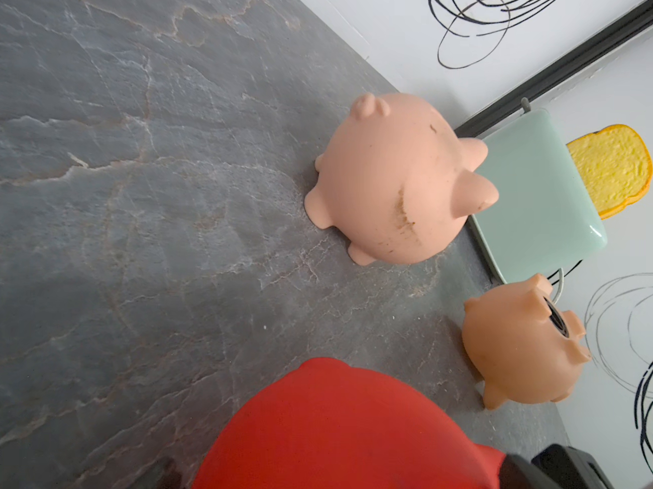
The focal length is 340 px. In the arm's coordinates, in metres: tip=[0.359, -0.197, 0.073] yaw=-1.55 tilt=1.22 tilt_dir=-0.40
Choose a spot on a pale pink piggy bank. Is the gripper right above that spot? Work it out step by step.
Pale pink piggy bank: pixel (399, 189)
Going straight down, the gripper lands at: (338, 462)
Error right in the picture ≈ 0.057 m
Error up in the picture ≈ 0.143 m
Picture right, in the arm's axes = (cos(yaw), sin(yaw)) = (cos(-1.55), sin(-1.55)) = (0.021, -1.000)
Picture up, in the arm's axes = (-sin(yaw), cos(yaw)) = (1.000, 0.021)
Move = error right × picture right + error up × picture up = 0.057 × (0.021, -1.000) + 0.143 × (1.000, 0.021) = (0.144, -0.054) m
Target = tip + move = (0.359, -0.197) + (0.144, -0.054) = (0.503, -0.251) m
Distance to move = √(0.144² + (-0.054)²) = 0.154 m
Lined up (within 0.02 m)? 0.154 ≥ 0.02, so no
